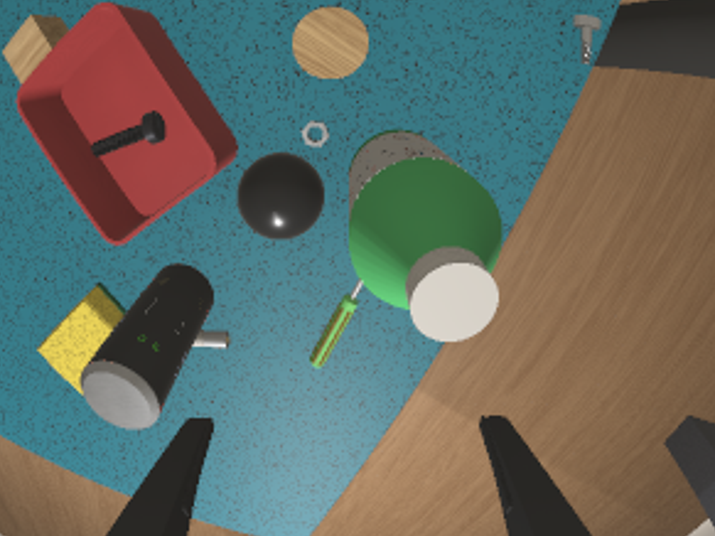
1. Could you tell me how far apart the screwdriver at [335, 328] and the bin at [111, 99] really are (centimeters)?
24.6 cm.
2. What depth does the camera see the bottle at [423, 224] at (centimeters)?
15.2 cm.
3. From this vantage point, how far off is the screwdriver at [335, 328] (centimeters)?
32.8 cm.
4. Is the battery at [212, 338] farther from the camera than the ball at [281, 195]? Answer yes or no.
Yes.
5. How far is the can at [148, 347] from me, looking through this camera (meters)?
0.221 m.
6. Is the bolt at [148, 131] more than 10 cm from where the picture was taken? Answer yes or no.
Yes.
